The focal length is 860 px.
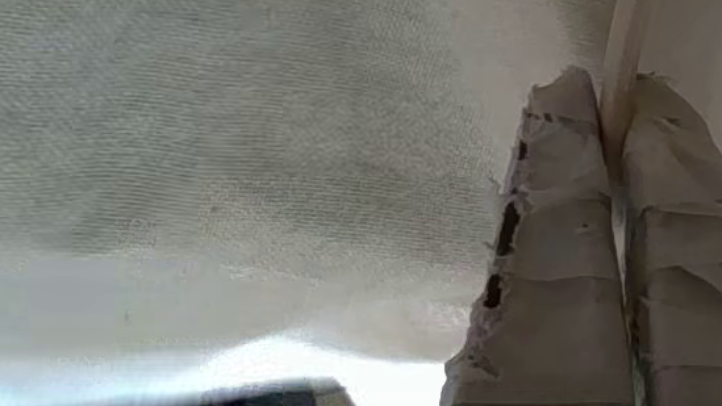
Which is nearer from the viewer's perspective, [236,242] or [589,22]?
[589,22]

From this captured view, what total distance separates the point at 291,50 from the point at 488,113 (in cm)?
4.1

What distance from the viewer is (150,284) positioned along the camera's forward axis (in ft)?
0.65

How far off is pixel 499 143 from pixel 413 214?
2.6cm

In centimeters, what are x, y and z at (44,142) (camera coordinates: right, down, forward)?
(-5.4, -1.1, 16.4)

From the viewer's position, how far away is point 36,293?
7.67 inches

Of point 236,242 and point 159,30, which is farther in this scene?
point 236,242

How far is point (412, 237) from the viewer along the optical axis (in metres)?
0.20

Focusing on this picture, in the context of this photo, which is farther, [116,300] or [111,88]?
[116,300]

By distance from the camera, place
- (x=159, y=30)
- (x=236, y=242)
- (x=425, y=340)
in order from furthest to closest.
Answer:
(x=425, y=340), (x=236, y=242), (x=159, y=30)

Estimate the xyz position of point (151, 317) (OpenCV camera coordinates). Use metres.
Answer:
(-0.046, 0.026, 0.209)

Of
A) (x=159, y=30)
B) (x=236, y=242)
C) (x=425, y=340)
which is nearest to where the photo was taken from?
(x=159, y=30)

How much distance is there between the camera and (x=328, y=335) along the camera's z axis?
0.22m

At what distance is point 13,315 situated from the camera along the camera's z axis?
0.658 ft

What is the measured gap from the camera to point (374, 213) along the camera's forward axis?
190mm

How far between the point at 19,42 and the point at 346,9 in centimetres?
5.4

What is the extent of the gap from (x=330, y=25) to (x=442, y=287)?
0.07 meters

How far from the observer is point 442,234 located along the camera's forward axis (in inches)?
7.70

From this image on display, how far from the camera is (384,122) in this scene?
0.577ft

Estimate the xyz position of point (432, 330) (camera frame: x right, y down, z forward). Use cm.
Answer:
(1.9, 3.2, 22.1)

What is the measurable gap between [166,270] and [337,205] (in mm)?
38

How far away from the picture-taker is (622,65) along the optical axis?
128 millimetres
